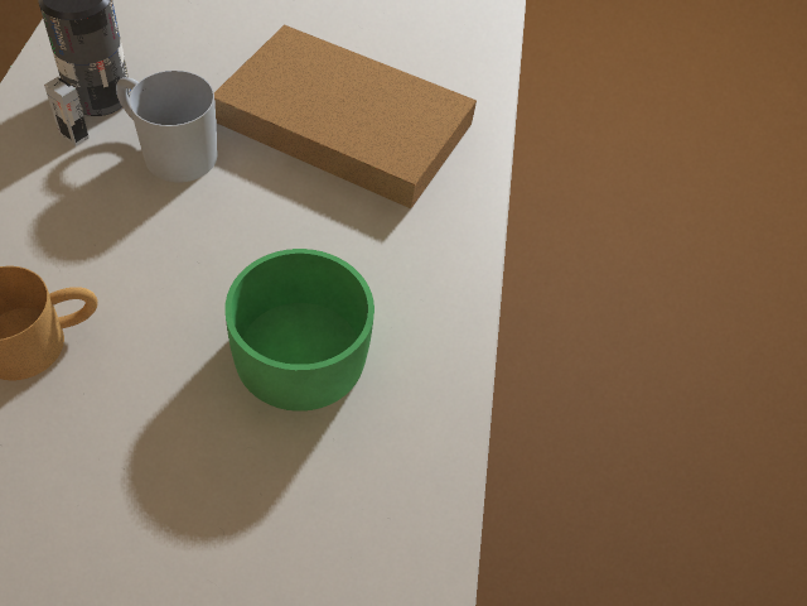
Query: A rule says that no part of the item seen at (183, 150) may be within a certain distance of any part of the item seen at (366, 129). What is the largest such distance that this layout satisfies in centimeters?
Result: 2.0 centimeters
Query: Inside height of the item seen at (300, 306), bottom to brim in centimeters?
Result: 6.4 centimeters
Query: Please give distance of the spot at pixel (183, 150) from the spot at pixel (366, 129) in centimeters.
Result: 17.7 centimeters
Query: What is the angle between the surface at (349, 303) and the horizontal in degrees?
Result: 87°
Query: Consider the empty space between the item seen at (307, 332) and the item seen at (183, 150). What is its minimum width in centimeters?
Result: 16.3 centimeters
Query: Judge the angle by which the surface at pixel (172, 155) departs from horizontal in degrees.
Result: 87°
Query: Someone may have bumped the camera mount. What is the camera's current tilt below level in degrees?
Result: 53°
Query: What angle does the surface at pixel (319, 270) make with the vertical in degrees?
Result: 1°
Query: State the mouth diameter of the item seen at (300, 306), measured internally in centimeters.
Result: 10.5 centimeters
